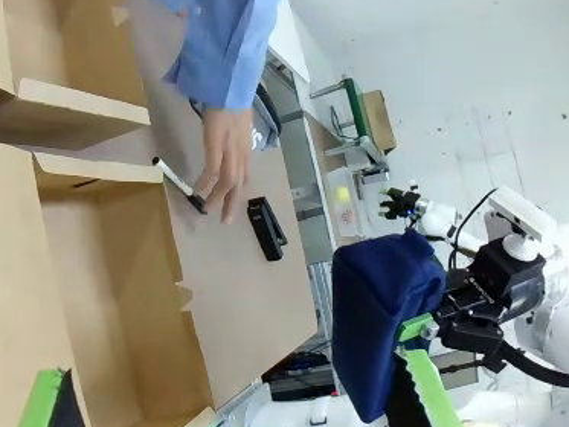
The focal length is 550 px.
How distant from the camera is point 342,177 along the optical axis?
2.46 meters

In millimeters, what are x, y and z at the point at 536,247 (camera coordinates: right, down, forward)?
(273, 35, 557)

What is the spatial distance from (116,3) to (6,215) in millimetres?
308

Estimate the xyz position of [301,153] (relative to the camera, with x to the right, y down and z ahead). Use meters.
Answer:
(0.078, -0.269, 2.475)

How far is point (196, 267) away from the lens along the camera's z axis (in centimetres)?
72.2

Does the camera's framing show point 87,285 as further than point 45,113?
Yes

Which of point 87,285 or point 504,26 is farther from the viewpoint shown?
point 504,26

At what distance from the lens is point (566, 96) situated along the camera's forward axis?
3.31 meters

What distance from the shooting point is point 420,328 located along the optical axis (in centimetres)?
50.5

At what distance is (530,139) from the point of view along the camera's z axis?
3.38m

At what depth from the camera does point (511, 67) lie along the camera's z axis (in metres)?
3.41

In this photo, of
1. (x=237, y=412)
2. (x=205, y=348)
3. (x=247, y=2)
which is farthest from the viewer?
(x=237, y=412)

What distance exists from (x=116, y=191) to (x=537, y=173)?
11.121 ft

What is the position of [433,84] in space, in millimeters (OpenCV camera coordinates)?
(1012, -856, 3561)

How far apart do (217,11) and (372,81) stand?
3.22 m

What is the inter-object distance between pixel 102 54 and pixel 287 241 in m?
0.70

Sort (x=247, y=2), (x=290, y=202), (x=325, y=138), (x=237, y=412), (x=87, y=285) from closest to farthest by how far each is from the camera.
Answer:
(x=87, y=285) → (x=247, y=2) → (x=237, y=412) → (x=290, y=202) → (x=325, y=138)

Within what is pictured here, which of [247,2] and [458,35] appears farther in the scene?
[458,35]

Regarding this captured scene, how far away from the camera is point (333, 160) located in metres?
2.42

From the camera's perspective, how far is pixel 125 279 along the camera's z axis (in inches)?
20.37

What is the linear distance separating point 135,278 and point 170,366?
3.63 inches

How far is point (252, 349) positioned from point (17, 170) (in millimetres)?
593

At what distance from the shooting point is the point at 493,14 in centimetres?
344.2
